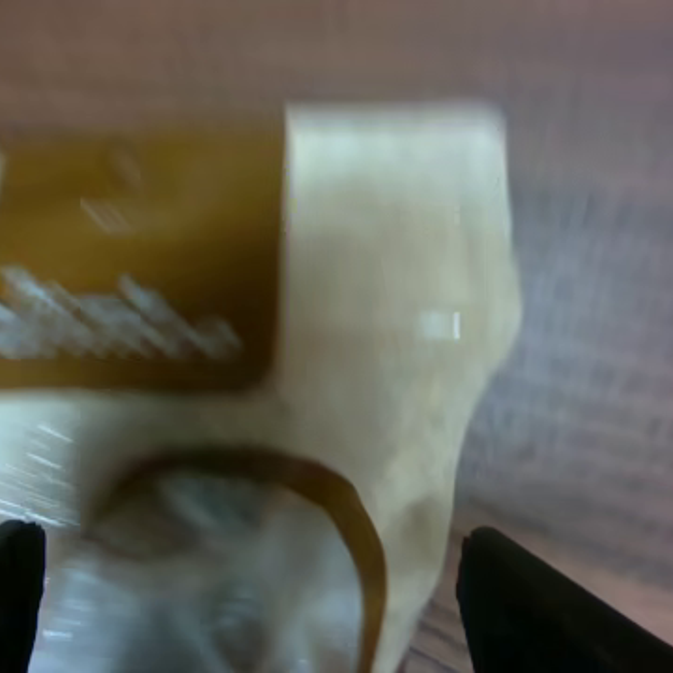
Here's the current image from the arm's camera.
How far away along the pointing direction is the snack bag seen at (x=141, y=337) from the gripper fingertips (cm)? 5.0 cm.
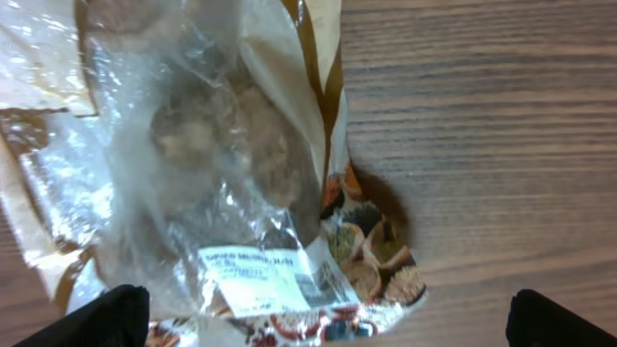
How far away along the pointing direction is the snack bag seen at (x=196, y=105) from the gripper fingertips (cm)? 4.3 cm.
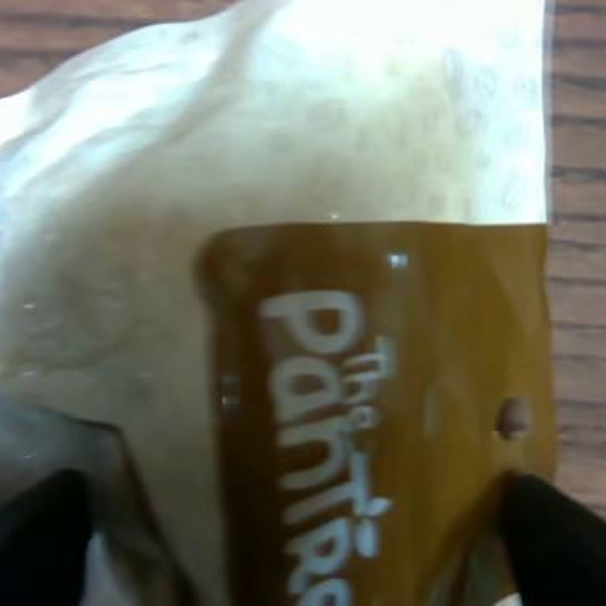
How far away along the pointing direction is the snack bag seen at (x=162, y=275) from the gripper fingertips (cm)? 0.9 cm.
